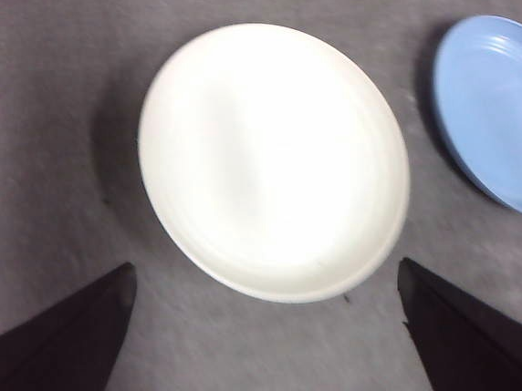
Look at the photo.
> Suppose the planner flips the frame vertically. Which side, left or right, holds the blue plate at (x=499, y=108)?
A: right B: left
A
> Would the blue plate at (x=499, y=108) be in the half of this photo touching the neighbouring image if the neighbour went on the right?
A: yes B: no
A
